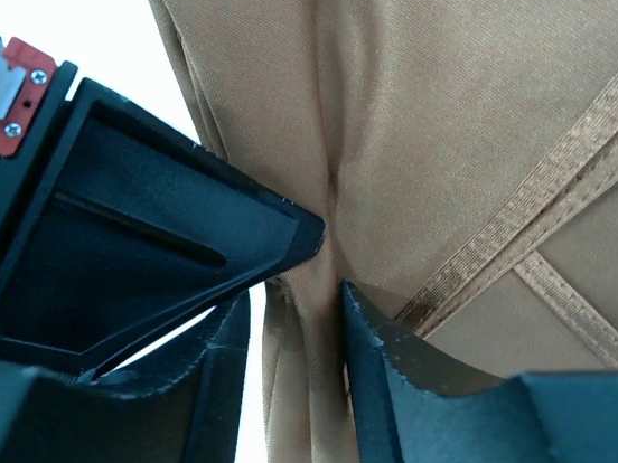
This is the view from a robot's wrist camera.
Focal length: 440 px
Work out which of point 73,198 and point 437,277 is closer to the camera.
point 73,198
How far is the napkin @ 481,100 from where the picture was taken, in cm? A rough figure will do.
11 centimeters
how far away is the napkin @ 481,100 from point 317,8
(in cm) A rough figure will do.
5 centimeters
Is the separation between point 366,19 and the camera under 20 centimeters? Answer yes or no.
yes
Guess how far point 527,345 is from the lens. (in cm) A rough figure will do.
12 centimeters
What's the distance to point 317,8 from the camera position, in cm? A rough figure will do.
11 centimeters
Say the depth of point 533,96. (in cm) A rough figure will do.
10 centimeters
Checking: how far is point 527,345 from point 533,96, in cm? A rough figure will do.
7 centimeters
